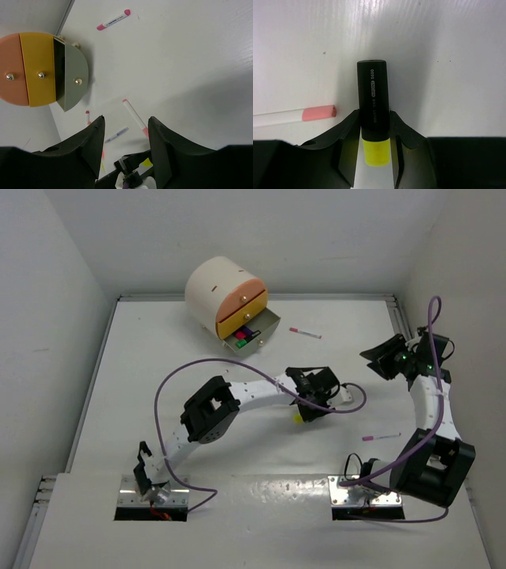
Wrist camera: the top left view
Depth check: is pixel [89, 149] in front of the bluish pen located at [116, 135] from the camera's point of view?
Answer: yes
Depth check: is pixel [121, 148] in front of pixel [36, 10] from the camera's point of view?
Answer: yes
Depth check: is pixel [63, 144] in front of pixel [13, 35] from the camera's point of view?
Answer: yes
Depth check: is pixel [113, 70] in front of pixel [196, 148] from the camera's point of view?
Answer: no
